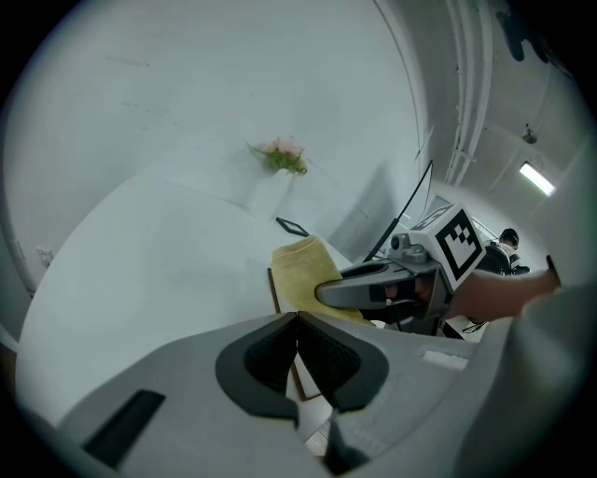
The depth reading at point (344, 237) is 49 inches.
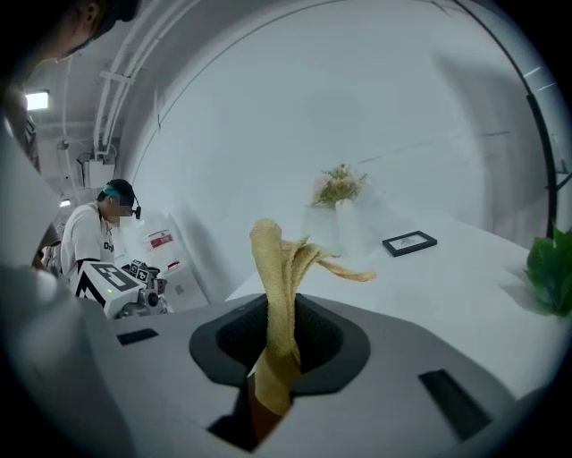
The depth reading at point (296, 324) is 3 inches.
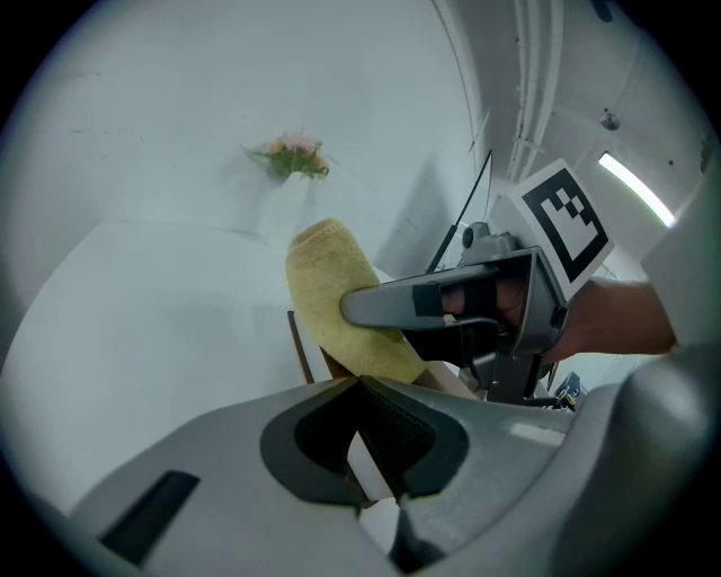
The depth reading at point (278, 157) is 13 inches.
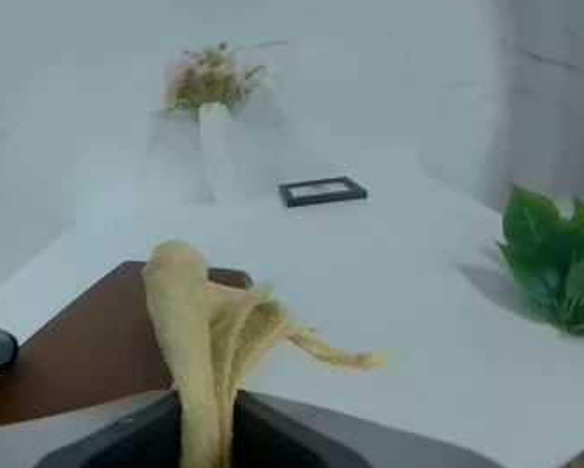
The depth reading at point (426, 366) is 8 inches.
